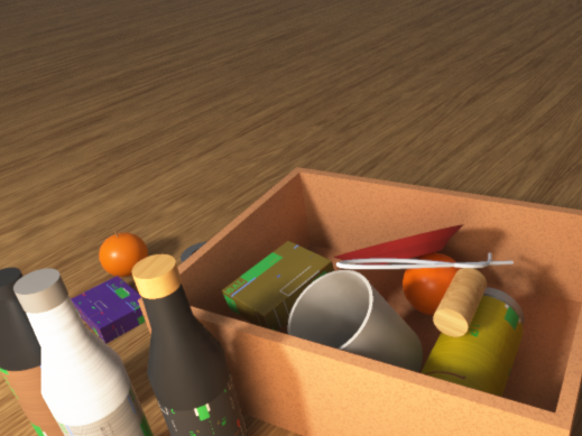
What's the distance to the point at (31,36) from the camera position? It's 238.8cm away.
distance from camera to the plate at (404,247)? Roughly 57.2cm from the viewpoint.
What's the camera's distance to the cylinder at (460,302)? Depth: 51.3cm.
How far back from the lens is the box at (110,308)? I'd estimate 72.7cm.
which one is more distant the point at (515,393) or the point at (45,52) The point at (45,52), it's more distant.
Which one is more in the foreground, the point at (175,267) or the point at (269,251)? the point at (175,267)
